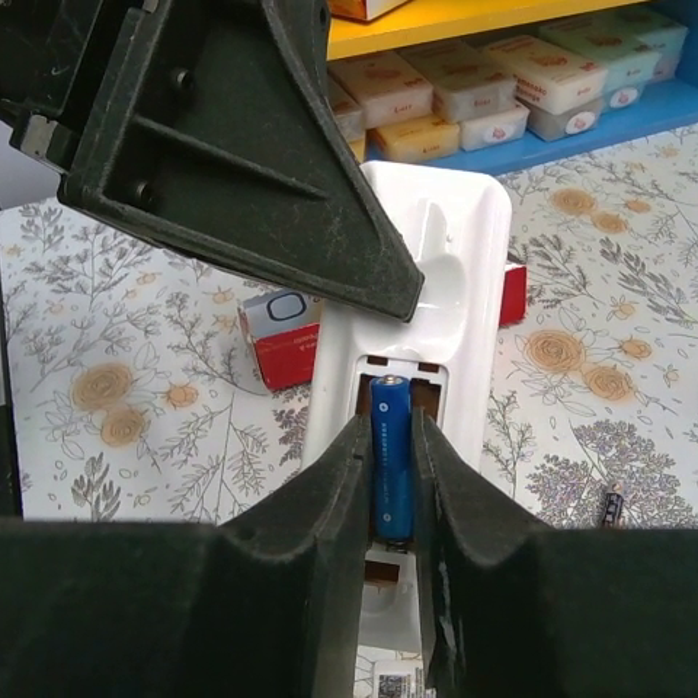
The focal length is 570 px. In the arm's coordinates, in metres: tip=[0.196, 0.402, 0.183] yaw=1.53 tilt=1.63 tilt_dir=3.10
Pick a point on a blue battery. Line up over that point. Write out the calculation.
Blue battery: at (390, 391)
Spot straight below the gripper: (390, 428)
Gap right in the picture ≈ 0.001 m
Gap up in the picture ≈ 0.002 m
Picture right, in the arm's axes = (cos(yaw), sin(yaw)) = (cos(1.53), sin(1.53)) = (0.041, 0.999)
Picture up, in the arm's axes = (-sin(yaw), cos(yaw)) = (-0.999, 0.041)
Move = gap right × picture right + gap up × picture up = 0.001 × (0.041, 0.999) + 0.002 × (-0.999, 0.041) = (-0.002, 0.001) m
Goal = tip + move = (0.196, 0.402) + (-0.002, 0.001) = (0.194, 0.403) m
Length of the move = √((-0.002)² + 0.001²) = 0.002 m
Lined up before moving (within 0.02 m)? 0.002 < 0.02, so yes
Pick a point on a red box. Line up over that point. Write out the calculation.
Red box: at (281, 320)
Spot straight below the gripper: (390, 428)
Gap right in the picture ≈ -0.072 m
Gap up in the picture ≈ 0.166 m
Picture right, in the arm's axes = (cos(yaw), sin(yaw)) = (cos(1.53), sin(1.53)) = (0.041, 0.999)
Picture up, in the arm's axes = (-sin(yaw), cos(yaw)) = (-0.999, 0.041)
Move = gap right × picture right + gap up × picture up = -0.072 × (0.041, 0.999) + 0.166 × (-0.999, 0.041) = (-0.169, -0.065) m
Goal = tip + move = (0.196, 0.402) + (-0.169, -0.065) = (0.027, 0.337) m
Length of the move = √((-0.169)² + (-0.065)²) = 0.181 m
Lined up before moving (within 0.02 m)? 0.181 ≥ 0.02, so no
